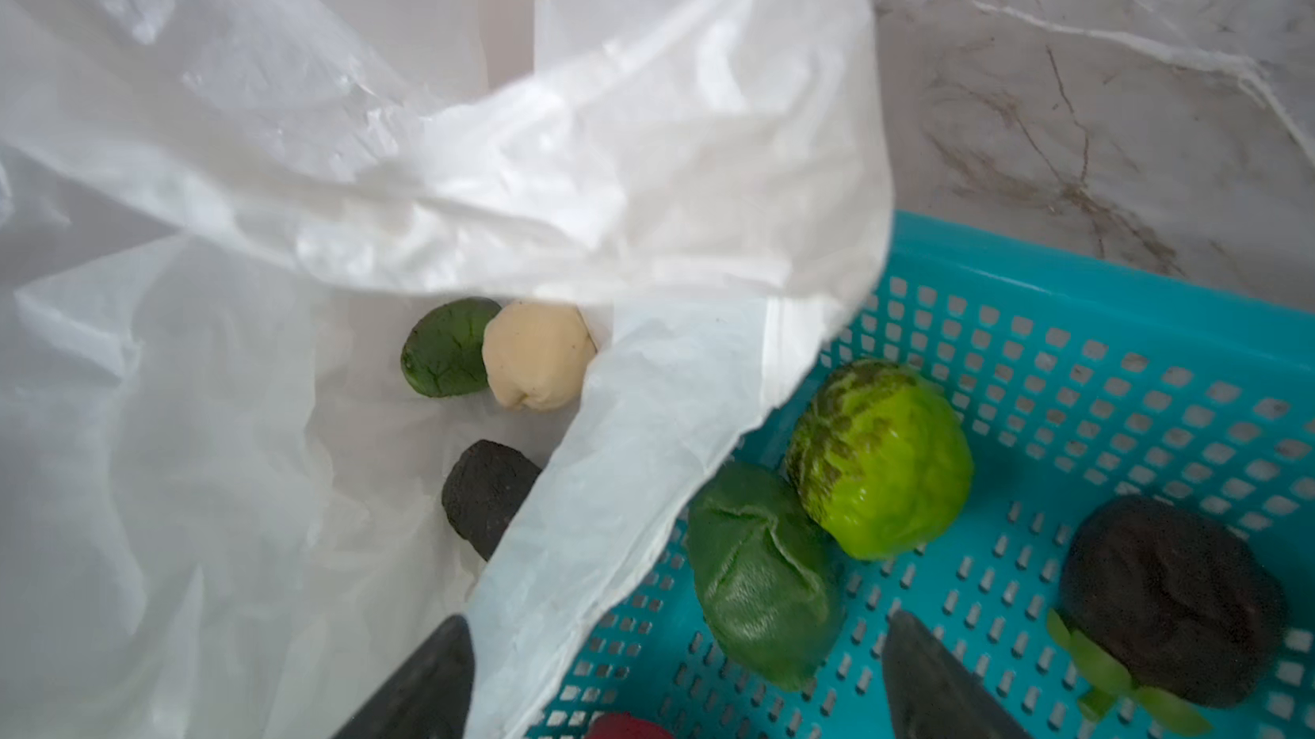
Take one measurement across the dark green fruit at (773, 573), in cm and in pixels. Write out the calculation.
Physical size: about 5.5 cm
Opposite edges: (698, 600), (829, 554)
Size in the image = sqrt((829 - 698)^2 + (600 - 554)^2) = 139 px
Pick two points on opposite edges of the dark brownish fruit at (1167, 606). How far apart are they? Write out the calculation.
Physical size: about 5.2 cm
Opposite edges: (1123, 664), (1227, 529)
Size in the image = sqrt((1227 - 1123)^2 + (664 - 529)^2) = 170 px
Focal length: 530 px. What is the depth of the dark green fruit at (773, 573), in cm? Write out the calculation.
Depth = focal length * physical size / size in the image = 530 * 5.5 / 139 = 21.0 cm
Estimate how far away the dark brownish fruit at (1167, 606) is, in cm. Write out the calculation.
Depth = focal length * physical size / size in the image = 530 * 5.2 / 170 = 16.2 cm
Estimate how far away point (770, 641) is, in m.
0.198
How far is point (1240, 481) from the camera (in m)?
0.173
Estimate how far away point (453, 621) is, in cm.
8.5
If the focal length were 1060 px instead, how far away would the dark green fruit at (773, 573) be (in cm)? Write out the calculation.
Depth = focal length * physical size / size in the image = 1060 * 5.5 / 139 = 41.9 cm
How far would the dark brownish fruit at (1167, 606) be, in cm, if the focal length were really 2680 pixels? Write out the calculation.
Depth = focal length * physical size / size in the image = 2680 * 5.2 / 170 = 82.0 cm
